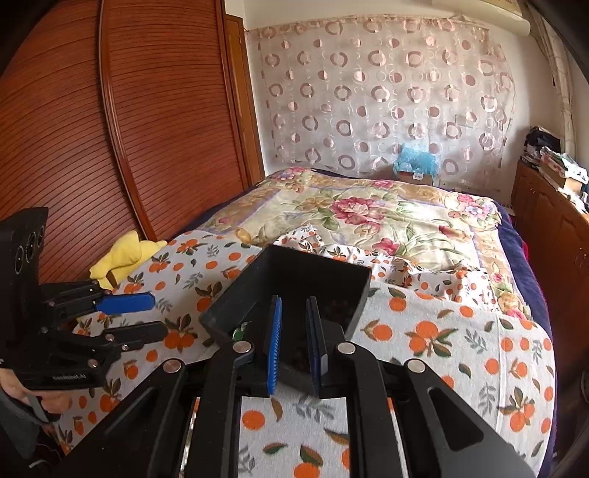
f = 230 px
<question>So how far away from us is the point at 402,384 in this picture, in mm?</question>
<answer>63 mm.</answer>
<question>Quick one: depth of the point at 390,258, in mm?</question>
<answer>703 mm.</answer>
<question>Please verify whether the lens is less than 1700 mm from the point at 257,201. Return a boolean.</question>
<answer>True</answer>
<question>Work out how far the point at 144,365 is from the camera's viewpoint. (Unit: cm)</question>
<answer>20.5 cm.</answer>
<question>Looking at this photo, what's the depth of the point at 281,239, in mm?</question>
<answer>743 mm.</answer>
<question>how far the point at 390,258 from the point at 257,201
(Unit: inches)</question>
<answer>27.1 in.</answer>
